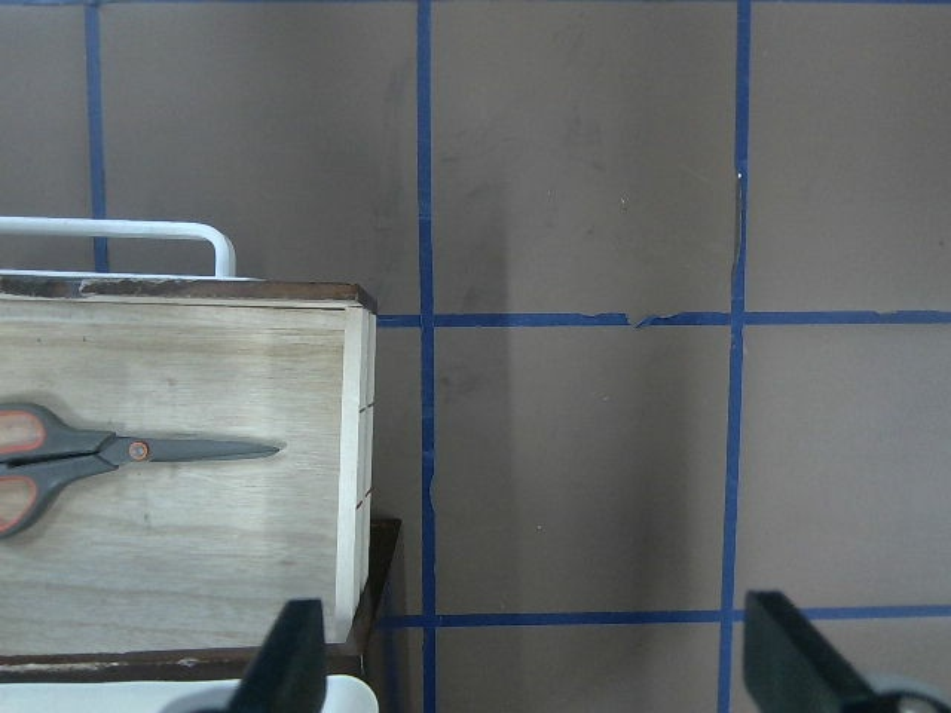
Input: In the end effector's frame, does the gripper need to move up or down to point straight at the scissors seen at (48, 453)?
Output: down
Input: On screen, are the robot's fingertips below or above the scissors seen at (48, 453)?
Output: below
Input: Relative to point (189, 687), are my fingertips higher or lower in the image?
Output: higher
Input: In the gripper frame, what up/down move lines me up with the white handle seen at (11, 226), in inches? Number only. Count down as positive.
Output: -4.3
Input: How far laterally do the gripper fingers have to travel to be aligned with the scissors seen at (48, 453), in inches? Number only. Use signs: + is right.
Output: -10.5
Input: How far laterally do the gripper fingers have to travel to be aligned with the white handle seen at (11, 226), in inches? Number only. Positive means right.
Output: -10.7
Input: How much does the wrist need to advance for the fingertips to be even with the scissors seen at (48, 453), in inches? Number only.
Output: 9.6
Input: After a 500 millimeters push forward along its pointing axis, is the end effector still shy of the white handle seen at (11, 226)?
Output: no
